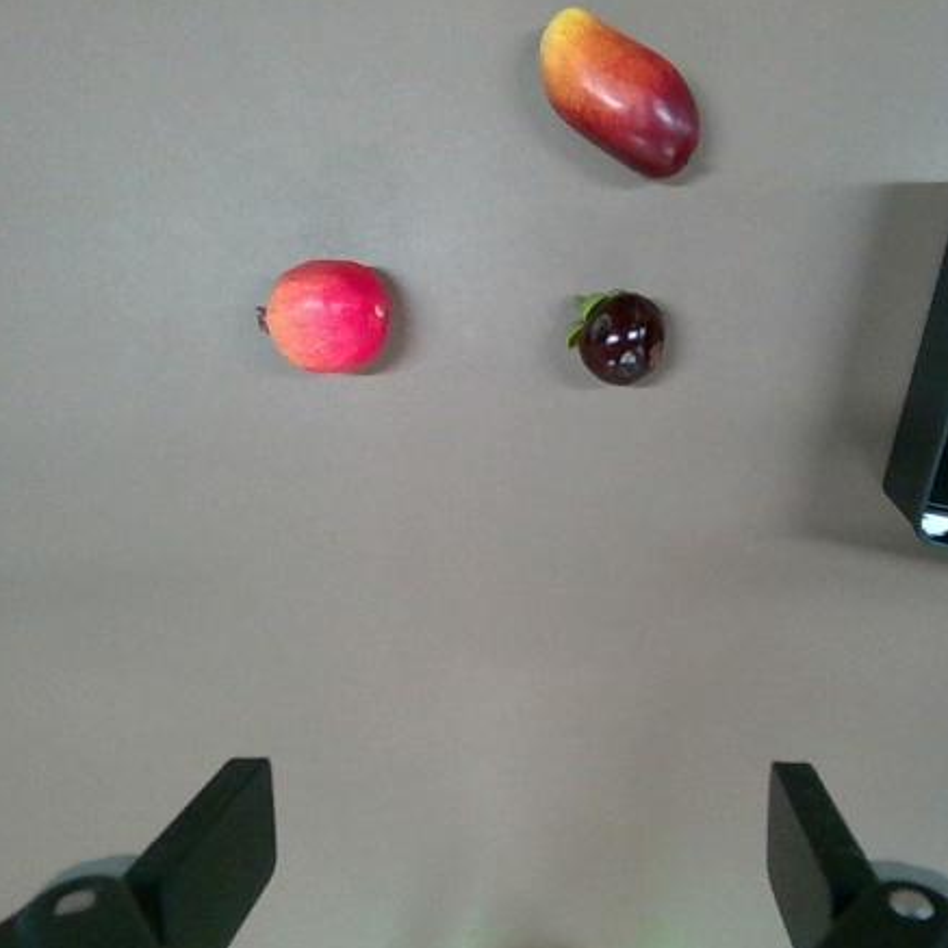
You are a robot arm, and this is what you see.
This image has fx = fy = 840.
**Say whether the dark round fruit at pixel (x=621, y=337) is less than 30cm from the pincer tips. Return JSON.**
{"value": false}

